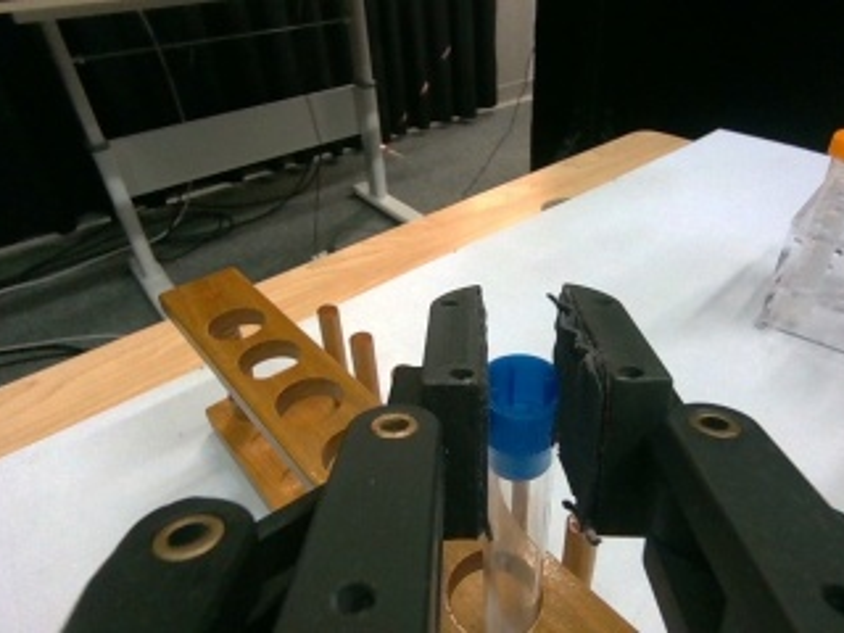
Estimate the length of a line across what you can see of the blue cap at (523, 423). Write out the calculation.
True size ≈ 2.1 cm
Edges: (523, 354), (523, 478)
Size in the image = 478 - 354 = 124 px
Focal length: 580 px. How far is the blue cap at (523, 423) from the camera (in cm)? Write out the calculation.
Distance = focal length × true size / size in the image = 580 × 2.1 / 124 = 9.8 cm
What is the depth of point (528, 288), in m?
0.401
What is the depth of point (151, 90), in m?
1.698
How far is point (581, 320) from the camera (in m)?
0.090
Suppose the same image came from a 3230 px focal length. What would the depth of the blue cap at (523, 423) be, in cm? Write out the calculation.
Distance = focal length × true size / size in the image = 3230 × 2.1 / 124 = 54.7 cm
